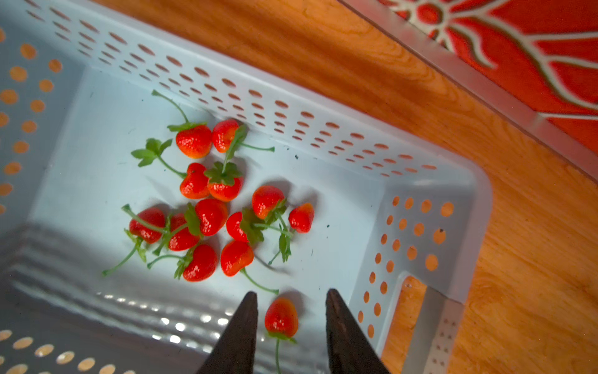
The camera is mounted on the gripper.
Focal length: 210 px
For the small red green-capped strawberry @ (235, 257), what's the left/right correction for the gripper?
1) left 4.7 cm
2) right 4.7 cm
1) left 4.7 cm
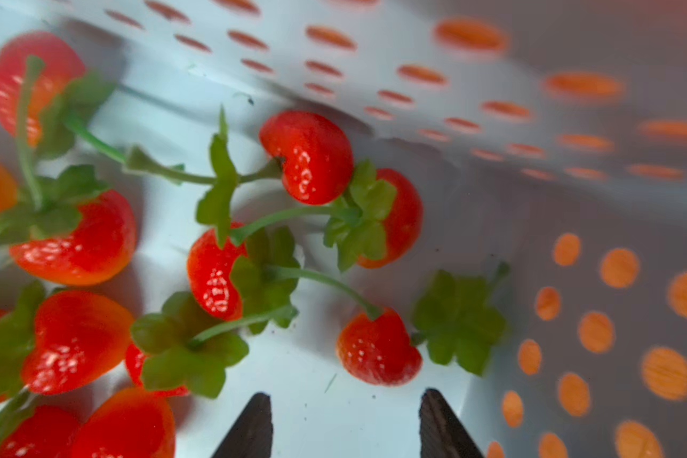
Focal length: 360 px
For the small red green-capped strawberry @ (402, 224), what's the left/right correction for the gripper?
right 1.4 cm
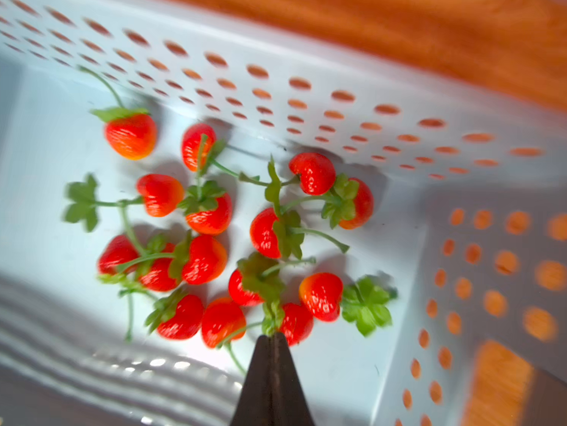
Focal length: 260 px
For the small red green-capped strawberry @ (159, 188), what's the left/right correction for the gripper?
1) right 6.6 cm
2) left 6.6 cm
2) left 6.6 cm
